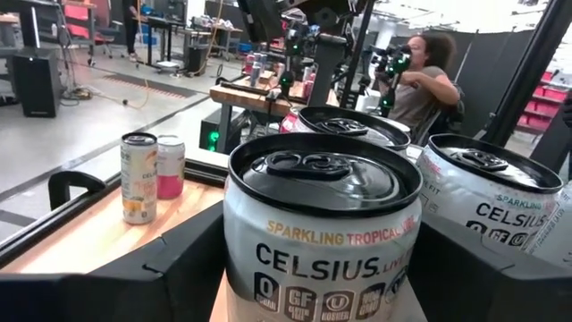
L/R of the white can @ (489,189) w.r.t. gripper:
Right
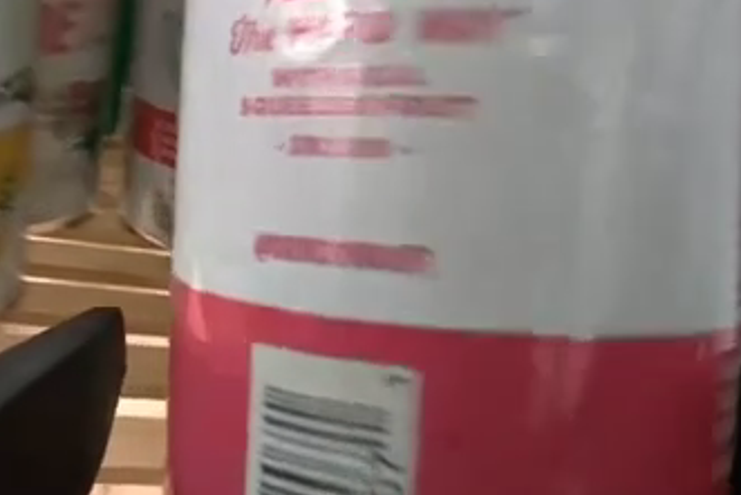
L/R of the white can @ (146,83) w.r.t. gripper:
Left
